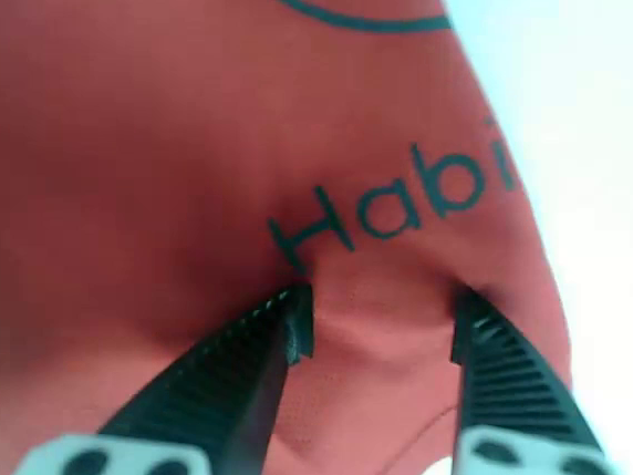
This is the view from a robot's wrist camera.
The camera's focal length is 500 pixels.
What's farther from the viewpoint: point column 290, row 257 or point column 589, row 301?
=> point column 589, row 301
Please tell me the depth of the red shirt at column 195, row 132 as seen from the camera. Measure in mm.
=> 119
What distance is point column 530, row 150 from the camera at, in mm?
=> 139
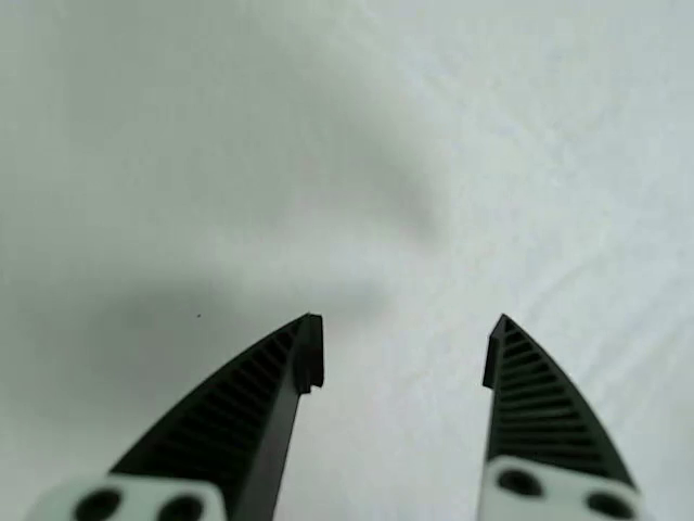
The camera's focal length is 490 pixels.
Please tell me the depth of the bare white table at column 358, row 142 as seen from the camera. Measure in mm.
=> 153
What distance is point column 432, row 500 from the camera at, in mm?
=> 168
